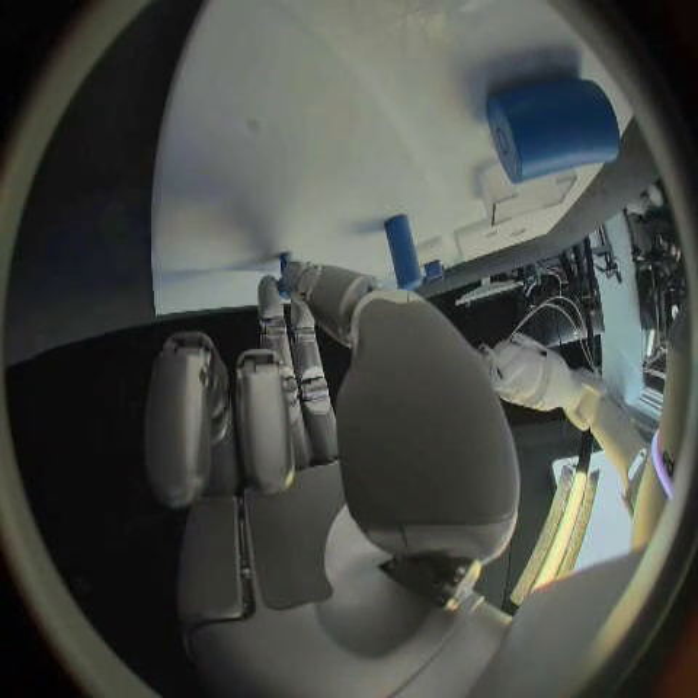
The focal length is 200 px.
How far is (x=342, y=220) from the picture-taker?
117 mm

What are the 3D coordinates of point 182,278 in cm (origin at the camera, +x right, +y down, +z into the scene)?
(-12.1, -4.2, 11.3)

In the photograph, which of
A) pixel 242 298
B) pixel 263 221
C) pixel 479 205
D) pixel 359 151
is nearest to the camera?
pixel 359 151

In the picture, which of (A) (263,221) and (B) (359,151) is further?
(A) (263,221)

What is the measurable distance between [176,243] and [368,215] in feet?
0.388

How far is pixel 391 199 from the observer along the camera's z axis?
0.359ft

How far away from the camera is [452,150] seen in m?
0.073

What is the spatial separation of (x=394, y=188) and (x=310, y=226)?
0.180 feet

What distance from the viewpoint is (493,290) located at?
1204 mm

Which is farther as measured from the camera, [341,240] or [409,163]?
[341,240]

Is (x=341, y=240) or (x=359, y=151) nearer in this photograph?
(x=359, y=151)

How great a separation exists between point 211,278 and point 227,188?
0.091m

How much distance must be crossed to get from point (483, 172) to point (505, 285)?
61.30 inches

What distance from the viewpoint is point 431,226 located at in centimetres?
15.4

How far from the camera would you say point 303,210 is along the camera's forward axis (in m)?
0.096

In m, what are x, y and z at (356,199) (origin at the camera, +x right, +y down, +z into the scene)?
(0.007, -0.069, 0.101)

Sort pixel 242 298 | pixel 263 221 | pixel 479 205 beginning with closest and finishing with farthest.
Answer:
pixel 263 221, pixel 479 205, pixel 242 298

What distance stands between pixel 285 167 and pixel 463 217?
160 millimetres

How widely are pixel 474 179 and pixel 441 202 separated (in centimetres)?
3.0

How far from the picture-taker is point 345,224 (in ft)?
0.403

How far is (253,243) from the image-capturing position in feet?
0.355

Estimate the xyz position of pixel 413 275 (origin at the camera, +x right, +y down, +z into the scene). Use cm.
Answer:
(4.1, -3.4, 10.8)

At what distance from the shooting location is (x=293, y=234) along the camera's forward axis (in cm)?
11.5
